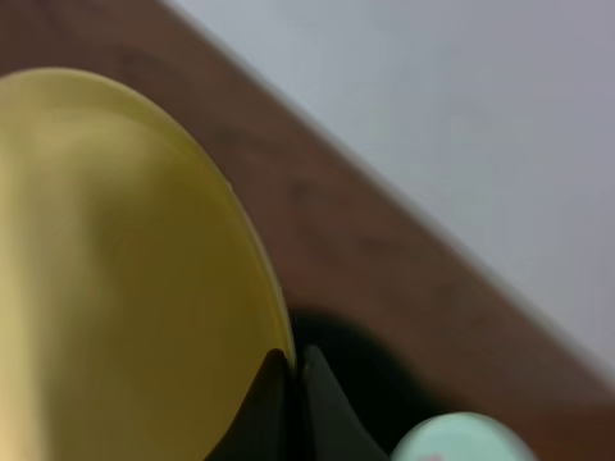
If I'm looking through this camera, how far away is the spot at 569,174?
0.445 metres
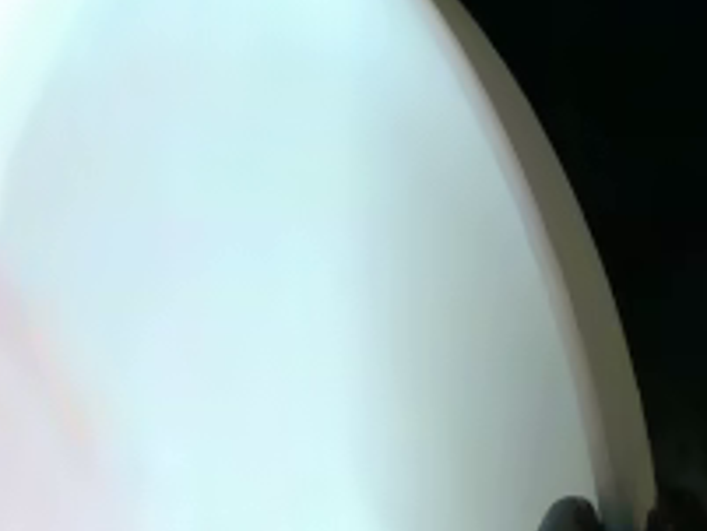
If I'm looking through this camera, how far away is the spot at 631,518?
0.091 metres
